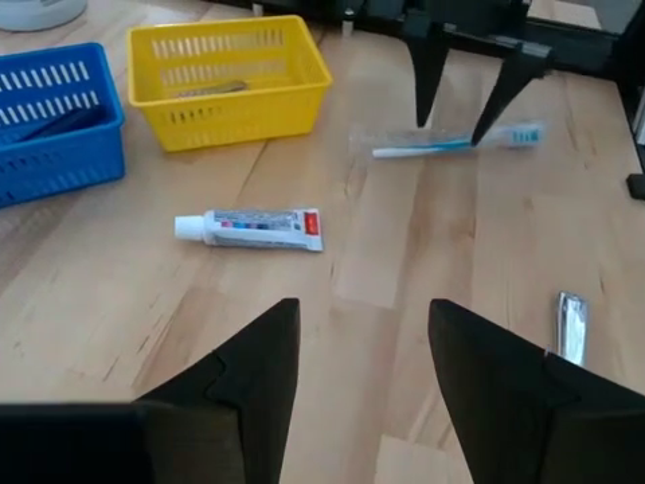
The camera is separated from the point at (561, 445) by 2.2 inches.
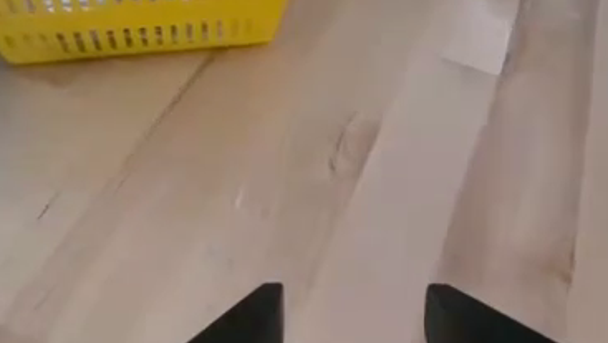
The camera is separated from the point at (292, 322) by 7.2 inches.
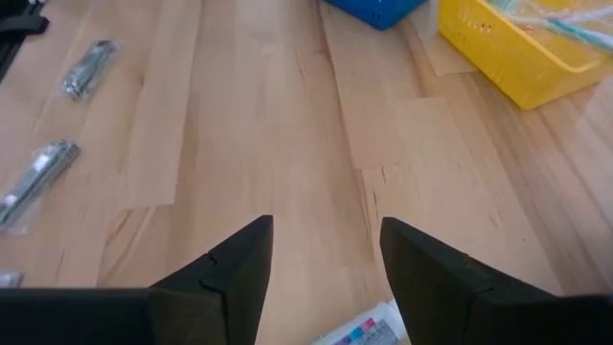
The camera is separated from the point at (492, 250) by 8.0 inches.
